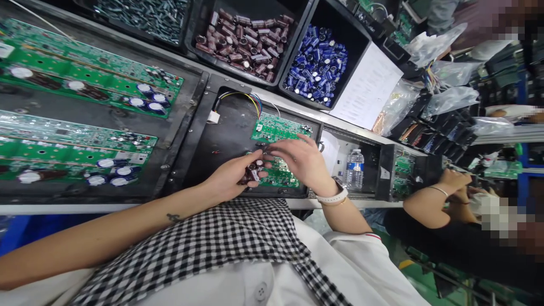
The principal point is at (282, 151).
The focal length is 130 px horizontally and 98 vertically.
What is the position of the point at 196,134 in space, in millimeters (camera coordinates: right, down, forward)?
(-146, -39, 226)

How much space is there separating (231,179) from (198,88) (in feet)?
0.681

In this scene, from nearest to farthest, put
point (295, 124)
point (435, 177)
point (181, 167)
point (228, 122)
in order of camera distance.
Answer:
point (181, 167), point (228, 122), point (295, 124), point (435, 177)

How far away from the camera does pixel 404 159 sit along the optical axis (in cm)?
63.6

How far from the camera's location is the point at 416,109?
1.788ft

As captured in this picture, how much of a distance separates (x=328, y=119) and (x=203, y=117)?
0.338 m

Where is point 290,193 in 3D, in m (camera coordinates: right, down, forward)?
(0.021, 0.142, 0.343)

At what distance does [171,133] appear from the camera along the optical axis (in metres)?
0.203

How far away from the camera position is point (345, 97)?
0.466 meters

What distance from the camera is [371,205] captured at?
1.655ft

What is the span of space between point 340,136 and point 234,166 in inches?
20.83

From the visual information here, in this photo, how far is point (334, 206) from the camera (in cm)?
25.5

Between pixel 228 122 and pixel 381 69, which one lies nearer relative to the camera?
pixel 228 122

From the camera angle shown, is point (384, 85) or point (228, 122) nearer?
point (228, 122)

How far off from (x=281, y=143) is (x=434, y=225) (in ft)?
2.078

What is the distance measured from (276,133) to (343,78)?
27.7 centimetres

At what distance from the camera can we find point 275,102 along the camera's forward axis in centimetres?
33.6

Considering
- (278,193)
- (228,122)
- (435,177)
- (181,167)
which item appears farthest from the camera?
(435,177)

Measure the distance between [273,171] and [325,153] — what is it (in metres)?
0.260

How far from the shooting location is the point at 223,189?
7.89 inches

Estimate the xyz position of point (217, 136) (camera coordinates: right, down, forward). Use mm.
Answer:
(-138, -43, 281)

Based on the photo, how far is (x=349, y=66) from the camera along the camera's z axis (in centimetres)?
35.9

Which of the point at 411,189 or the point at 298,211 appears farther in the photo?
the point at 411,189
